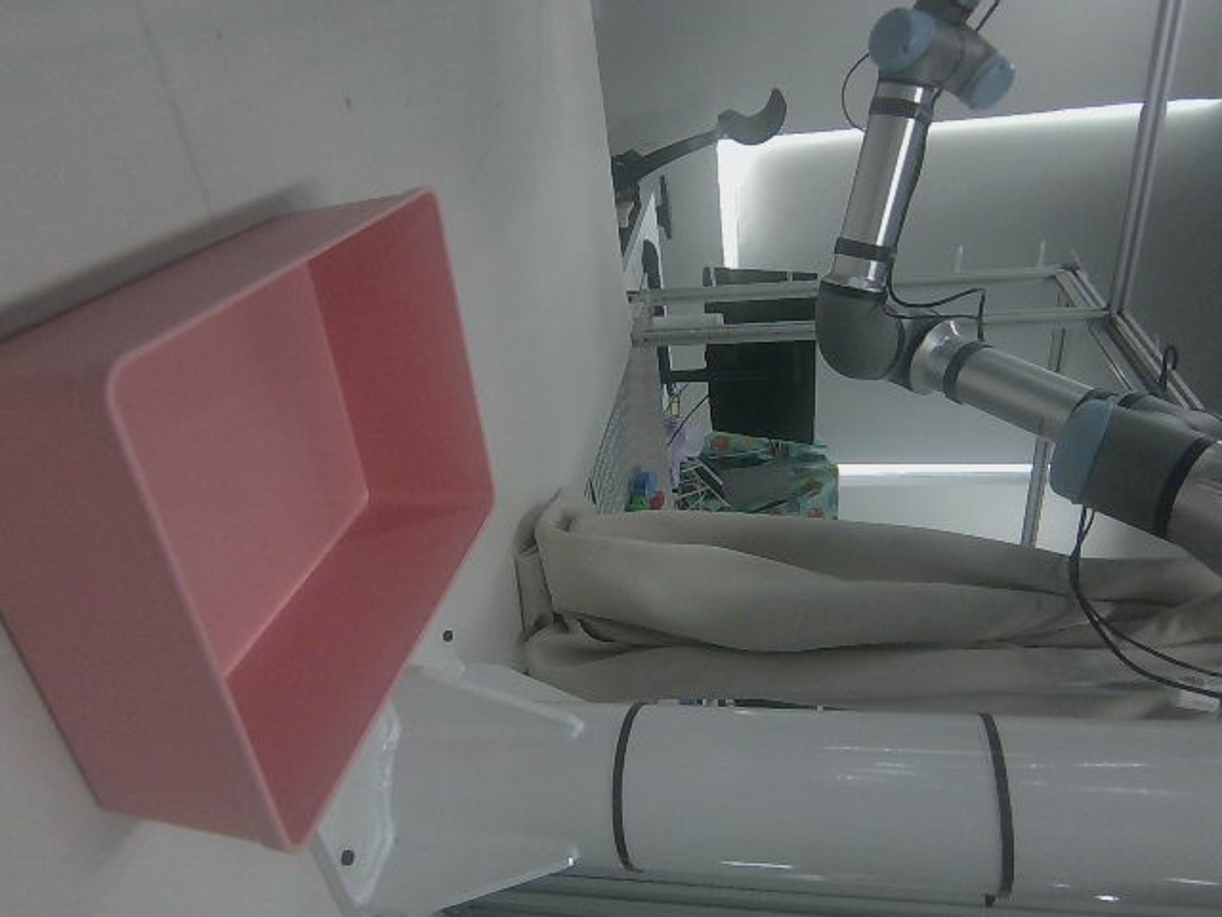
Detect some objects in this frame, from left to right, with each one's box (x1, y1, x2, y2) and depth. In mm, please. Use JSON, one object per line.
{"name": "pink plastic box", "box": [0, 193, 493, 850], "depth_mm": 528}
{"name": "beige cloth", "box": [519, 497, 1222, 716], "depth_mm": 985}
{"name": "metal frame", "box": [1109, 0, 1182, 315], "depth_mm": 1286}

